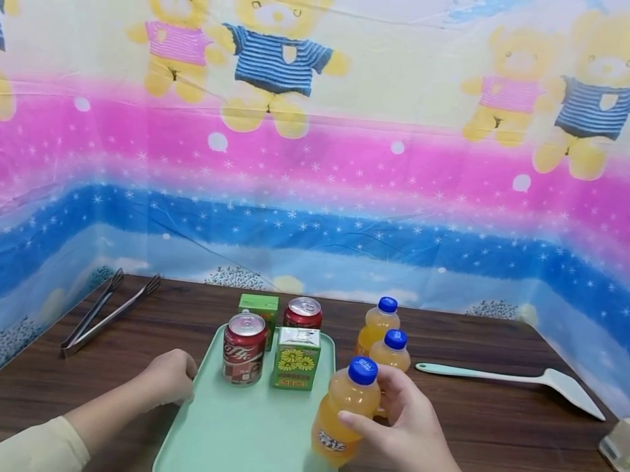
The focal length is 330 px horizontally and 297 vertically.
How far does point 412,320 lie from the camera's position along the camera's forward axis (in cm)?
77.5

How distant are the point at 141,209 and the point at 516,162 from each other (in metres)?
0.79

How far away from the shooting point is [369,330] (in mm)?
547

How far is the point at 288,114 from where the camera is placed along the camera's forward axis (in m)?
0.65

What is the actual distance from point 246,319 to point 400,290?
42.8 cm

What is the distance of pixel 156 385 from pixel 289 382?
207 mm

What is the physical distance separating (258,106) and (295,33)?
155 millimetres

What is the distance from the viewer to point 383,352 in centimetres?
45.2

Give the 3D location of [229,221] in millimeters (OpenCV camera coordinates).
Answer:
(-187, -34, 720)

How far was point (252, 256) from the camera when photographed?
2.466 feet

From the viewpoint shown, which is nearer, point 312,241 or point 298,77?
point 298,77

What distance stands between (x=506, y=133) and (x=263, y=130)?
0.49m

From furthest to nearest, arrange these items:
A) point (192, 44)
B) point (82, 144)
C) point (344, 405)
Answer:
1. point (82, 144)
2. point (192, 44)
3. point (344, 405)

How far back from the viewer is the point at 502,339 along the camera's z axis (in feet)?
2.39

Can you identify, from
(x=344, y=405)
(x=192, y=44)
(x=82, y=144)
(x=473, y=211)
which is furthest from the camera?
(x=473, y=211)

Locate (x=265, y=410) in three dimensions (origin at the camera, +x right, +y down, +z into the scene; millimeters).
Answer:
(-72, 284, 480)

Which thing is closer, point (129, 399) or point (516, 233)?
point (129, 399)

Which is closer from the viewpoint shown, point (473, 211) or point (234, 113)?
point (234, 113)

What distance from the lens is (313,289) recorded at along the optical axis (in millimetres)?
778

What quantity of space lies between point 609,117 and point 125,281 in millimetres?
1073

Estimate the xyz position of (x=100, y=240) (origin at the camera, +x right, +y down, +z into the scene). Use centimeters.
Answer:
(-48.4, 1.1, 73.7)

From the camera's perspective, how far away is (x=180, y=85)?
609mm

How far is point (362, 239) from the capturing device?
0.75m
